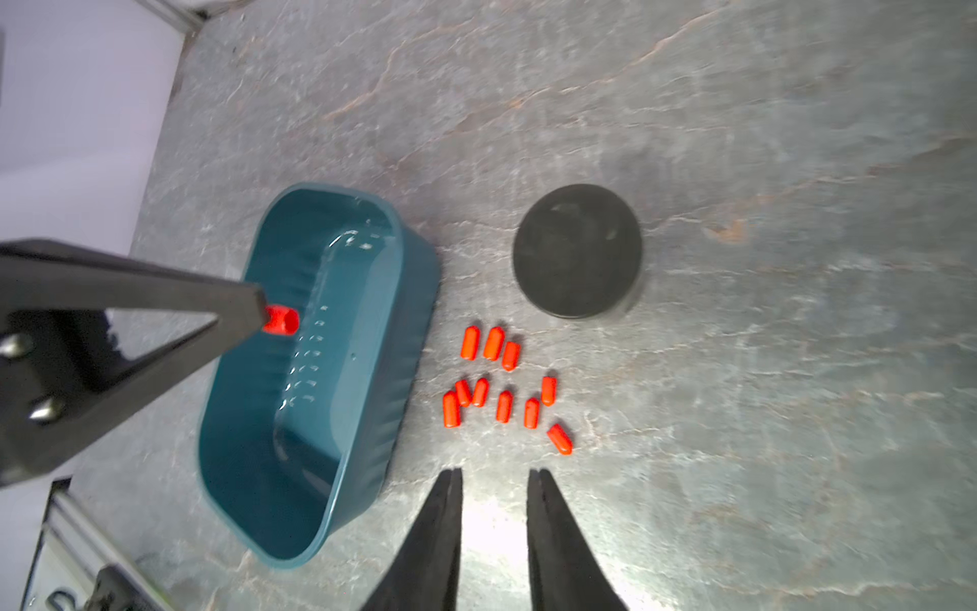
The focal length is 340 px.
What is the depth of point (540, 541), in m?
0.09
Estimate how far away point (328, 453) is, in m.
0.30
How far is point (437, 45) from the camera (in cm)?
32.4
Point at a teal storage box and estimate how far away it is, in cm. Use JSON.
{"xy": [317, 370], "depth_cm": 32.3}
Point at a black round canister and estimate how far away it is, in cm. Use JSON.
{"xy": [577, 251], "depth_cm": 17.9}
